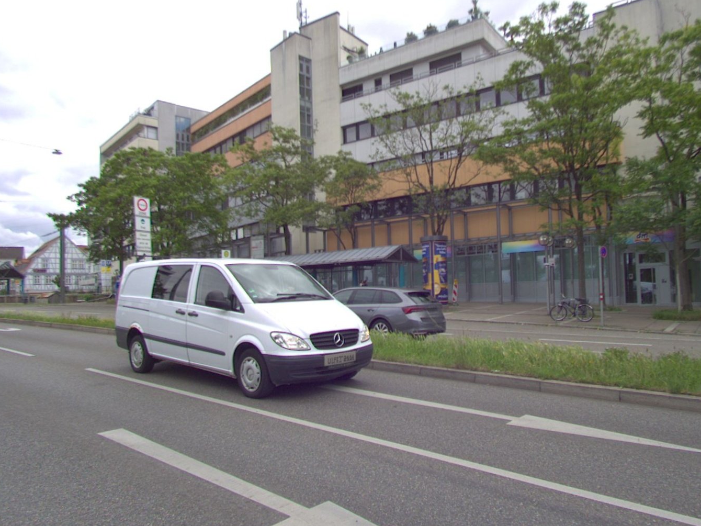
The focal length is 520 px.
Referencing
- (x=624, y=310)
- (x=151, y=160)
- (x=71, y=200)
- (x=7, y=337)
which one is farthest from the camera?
(x=71, y=200)

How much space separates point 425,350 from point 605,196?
2265 centimetres

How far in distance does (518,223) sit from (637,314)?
1220 cm

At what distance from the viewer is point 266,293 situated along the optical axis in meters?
8.03

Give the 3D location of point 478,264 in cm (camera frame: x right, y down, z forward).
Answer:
(924, 6, 3726)

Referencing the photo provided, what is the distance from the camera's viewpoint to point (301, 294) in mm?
8607

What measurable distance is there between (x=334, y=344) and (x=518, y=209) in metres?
30.3

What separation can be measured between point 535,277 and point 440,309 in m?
25.2

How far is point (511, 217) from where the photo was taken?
35.6 meters

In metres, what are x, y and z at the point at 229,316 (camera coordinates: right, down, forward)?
(-1.65, 0.72, 7.25)

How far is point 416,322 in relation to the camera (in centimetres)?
1206

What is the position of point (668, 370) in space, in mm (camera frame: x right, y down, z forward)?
(3957, 1303, 6313)

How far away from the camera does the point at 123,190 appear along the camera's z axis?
4089 centimetres

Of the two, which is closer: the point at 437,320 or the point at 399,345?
the point at 399,345

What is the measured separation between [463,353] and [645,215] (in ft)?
55.8

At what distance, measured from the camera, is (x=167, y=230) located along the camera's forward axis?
143ft

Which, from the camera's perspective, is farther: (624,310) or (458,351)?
(624,310)

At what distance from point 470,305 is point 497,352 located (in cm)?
341

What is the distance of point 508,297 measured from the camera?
35795 mm

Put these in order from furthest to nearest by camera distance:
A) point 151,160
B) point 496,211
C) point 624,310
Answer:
point 151,160 → point 496,211 → point 624,310

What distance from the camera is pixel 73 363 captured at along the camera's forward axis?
1025 centimetres

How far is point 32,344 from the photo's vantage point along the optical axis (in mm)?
14129

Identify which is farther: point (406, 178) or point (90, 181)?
point (90, 181)
